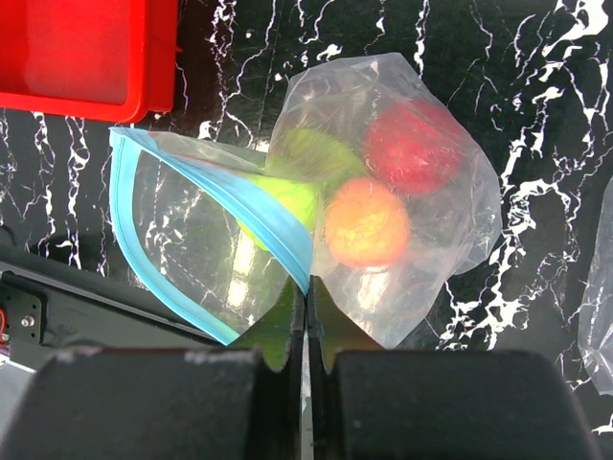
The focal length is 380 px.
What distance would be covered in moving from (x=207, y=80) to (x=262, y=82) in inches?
2.30

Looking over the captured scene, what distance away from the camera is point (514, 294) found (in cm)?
34.4

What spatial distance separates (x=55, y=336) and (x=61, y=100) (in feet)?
1.02

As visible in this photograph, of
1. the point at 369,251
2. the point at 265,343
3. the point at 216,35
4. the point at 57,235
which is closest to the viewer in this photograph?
the point at 265,343

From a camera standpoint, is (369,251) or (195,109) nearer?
(369,251)

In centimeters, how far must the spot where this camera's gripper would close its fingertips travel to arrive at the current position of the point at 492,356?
11.7

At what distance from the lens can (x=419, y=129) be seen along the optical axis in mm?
315

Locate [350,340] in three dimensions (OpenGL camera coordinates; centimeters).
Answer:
(0.9, -2.4, -8.3)

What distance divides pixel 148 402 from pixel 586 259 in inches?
15.31

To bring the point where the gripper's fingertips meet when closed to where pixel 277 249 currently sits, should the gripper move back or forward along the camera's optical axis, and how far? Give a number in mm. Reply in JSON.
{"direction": "back", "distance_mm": 28}

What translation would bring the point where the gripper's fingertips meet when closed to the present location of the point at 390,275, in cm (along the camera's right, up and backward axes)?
(6.7, -1.5, -15.9)

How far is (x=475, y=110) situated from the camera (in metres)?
0.32

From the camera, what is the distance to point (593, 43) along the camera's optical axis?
29.5cm

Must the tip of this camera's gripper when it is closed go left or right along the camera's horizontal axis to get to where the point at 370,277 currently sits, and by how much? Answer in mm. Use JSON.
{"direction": "right", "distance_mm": 50}

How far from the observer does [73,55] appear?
39.5cm

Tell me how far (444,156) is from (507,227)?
8.9 centimetres

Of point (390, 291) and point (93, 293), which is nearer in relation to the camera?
point (390, 291)

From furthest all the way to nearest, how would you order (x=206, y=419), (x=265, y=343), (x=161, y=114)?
(x=161, y=114)
(x=265, y=343)
(x=206, y=419)

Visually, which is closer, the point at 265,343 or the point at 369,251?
the point at 265,343

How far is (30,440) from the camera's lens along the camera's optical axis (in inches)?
1.17

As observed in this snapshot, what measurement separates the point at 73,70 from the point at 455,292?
18.03 inches

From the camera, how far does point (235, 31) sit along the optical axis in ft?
1.17

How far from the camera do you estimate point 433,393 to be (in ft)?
0.10

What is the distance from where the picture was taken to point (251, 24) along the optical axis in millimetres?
351

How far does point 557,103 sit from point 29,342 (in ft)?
2.12

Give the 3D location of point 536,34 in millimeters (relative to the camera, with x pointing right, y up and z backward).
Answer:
(185, 162, -302)

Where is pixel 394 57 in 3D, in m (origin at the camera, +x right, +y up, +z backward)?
(0.074, 0.155, -0.328)
